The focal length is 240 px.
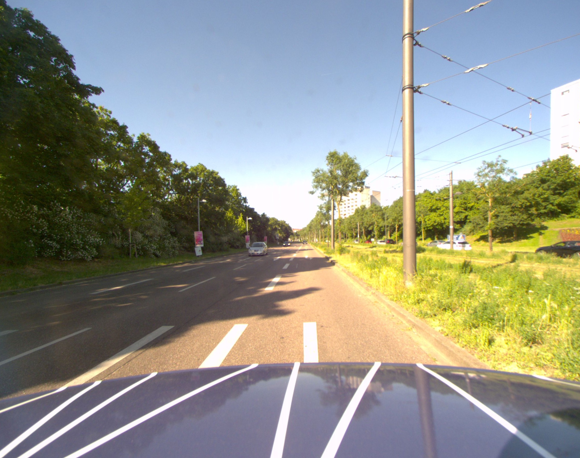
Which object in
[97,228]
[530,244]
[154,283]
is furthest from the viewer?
[530,244]

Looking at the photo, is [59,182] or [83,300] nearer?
[83,300]

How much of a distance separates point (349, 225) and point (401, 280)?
206ft

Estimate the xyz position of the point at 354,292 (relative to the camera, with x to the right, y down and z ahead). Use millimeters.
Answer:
(2038, 2007, 7314)

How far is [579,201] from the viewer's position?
3351 centimetres

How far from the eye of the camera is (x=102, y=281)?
12.0m

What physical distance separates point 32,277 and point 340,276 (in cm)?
1458

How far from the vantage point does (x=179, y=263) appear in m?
19.8

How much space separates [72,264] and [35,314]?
1084 centimetres

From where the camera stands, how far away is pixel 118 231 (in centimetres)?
2053

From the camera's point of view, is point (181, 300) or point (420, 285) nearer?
point (420, 285)

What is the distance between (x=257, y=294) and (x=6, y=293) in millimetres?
9041

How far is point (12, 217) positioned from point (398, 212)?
39697mm

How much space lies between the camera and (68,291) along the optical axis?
31.4 ft

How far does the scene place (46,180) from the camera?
10.5 metres

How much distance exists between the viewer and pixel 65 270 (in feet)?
44.7

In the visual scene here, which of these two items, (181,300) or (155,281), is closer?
(181,300)

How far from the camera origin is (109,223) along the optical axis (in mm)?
20181

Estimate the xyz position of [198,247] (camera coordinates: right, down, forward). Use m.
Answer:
(-9.56, 2.02, 25.20)

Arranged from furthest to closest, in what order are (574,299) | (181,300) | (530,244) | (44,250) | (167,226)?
(530,244)
(167,226)
(44,250)
(181,300)
(574,299)

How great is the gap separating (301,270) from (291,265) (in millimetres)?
2752

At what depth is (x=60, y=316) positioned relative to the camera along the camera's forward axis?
6.06 m

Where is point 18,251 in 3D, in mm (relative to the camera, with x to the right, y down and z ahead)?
(-13142, 1124, 11972)
